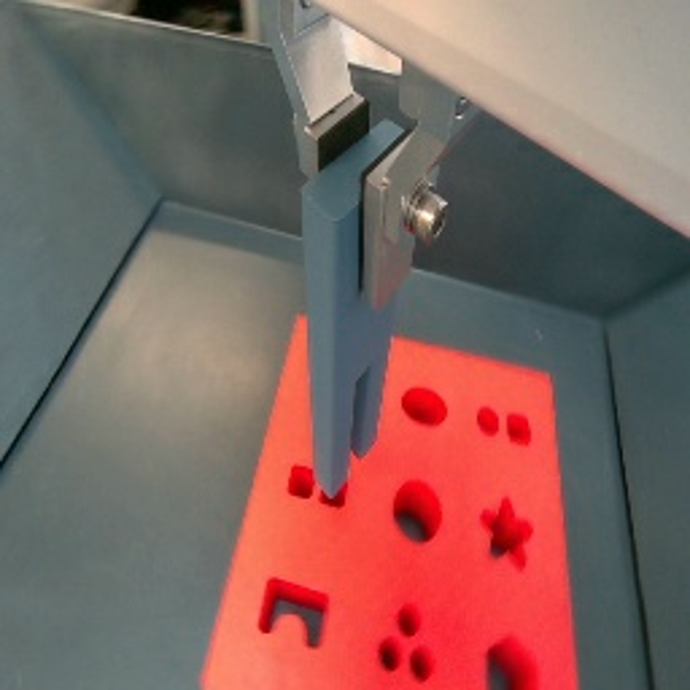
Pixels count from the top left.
Q1. Quick one: depth of the spot at pixel 200,327? (in mm) Number only.
A1. 439

Q2. How far from the spot at pixel 324,524 is the spot at pixel 499,367? (in mm) Number only.
A2. 185

Q3. What distance is the spot at pixel 499,367 from the camera at? (in mm) Number only.
A3. 368

Q4. Estimate depth: the spot at pixel 66,230. (in mm) Number only.
A4. 430

